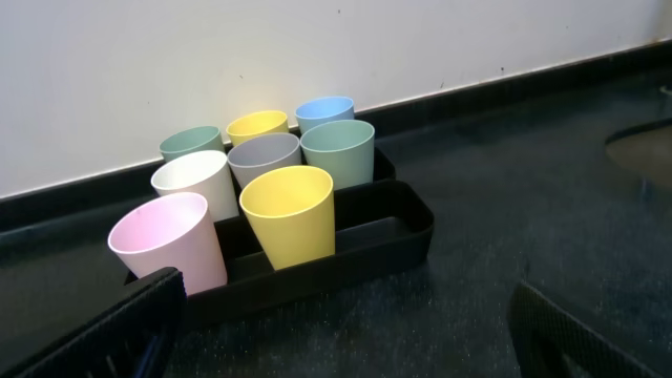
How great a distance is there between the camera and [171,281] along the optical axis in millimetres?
90

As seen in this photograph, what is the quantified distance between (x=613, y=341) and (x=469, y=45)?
0.510 meters

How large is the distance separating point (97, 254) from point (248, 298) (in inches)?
9.64

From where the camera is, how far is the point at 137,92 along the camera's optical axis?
43.9 cm

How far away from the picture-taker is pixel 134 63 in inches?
16.65

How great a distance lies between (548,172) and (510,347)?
0.797ft

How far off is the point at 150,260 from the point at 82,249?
0.249 m

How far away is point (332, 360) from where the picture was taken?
0.790 feet

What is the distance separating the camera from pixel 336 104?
456 mm

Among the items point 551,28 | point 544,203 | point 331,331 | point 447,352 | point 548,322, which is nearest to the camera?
point 548,322

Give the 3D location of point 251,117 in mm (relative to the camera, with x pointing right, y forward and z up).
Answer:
(-105, 463, 99)

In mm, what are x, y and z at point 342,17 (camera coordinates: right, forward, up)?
(19, 438, 223)

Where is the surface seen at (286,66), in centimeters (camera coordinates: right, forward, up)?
(-5.7, 45.7, 16.6)

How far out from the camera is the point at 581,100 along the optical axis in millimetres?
543

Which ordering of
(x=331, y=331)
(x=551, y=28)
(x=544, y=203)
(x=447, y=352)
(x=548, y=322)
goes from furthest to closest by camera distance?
(x=551, y=28) → (x=544, y=203) → (x=331, y=331) → (x=447, y=352) → (x=548, y=322)

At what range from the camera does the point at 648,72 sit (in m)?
0.574

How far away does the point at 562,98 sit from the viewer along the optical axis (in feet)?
1.827

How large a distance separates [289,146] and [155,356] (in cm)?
30.2

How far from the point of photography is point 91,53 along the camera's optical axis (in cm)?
40.9

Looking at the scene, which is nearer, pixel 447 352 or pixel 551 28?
pixel 447 352

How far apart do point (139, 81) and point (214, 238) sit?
0.276 m

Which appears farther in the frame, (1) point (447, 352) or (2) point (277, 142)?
(2) point (277, 142)

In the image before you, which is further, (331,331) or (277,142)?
(277,142)
